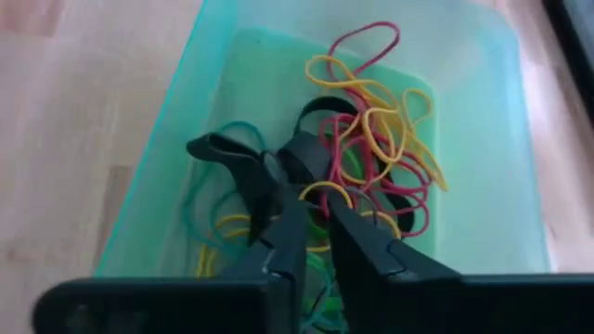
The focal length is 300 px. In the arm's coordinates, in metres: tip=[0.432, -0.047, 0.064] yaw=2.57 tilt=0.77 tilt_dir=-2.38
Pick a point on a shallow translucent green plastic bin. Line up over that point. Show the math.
Shallow translucent green plastic bin: at (457, 49)
Going straight down, the gripper lands at: (285, 244)
Error right in the picture: about 0.156 m
Error up in the picture: about 0.177 m
Picture right, in the arm's axes = (cos(yaw), sin(yaw)) = (cos(2.57), sin(2.57)) = (-0.841, 0.541)
Picture up, in the arm's axes = (-sin(yaw), cos(yaw)) = (-0.541, -0.841)
Move = error right * picture right + error up * picture up = 0.156 * (-0.841, 0.541) + 0.177 * (-0.541, -0.841) = (-0.227, -0.064) m
New position = tip + move = (0.432, -0.047) + (-0.227, -0.064) = (0.205, -0.111) m
Length of the move = sqrt((-0.227)^2 + (-0.064)^2) = 0.236 m
Lined up before the move (within 0.02 m)? 0.236 >= 0.02, so no
